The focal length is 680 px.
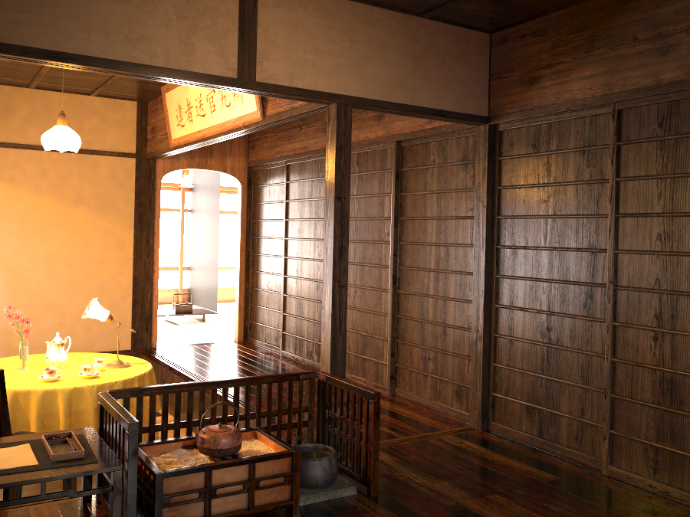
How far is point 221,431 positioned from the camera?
9.82 ft

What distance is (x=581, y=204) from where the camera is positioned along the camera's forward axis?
12.7 ft

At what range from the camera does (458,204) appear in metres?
4.77

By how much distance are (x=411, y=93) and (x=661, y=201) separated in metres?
1.54

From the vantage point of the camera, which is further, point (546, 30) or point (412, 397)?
point (412, 397)

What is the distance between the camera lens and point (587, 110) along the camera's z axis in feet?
12.5

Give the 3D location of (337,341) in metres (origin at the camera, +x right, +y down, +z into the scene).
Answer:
(-0.04, 0.47, 3.87)

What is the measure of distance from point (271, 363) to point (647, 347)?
152 inches

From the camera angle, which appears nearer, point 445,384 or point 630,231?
point 630,231

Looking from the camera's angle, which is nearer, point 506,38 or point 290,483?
point 290,483

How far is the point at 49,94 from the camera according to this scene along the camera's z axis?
6588 mm

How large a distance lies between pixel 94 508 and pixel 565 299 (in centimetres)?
272

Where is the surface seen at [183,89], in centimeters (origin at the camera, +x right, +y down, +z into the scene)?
(-139, -146, 580)

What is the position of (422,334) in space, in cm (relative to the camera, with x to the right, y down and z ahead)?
(58, 57, 511)

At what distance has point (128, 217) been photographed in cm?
704

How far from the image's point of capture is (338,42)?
3798 mm

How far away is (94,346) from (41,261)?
1.01 meters

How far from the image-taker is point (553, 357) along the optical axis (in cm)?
406

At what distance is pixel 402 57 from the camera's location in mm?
4037

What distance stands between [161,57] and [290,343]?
403 centimetres

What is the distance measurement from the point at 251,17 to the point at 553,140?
1900mm

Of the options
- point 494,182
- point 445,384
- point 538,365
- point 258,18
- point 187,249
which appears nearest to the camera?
point 258,18

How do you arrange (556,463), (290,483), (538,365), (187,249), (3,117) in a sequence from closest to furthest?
1. (290,483)
2. (556,463)
3. (538,365)
4. (3,117)
5. (187,249)
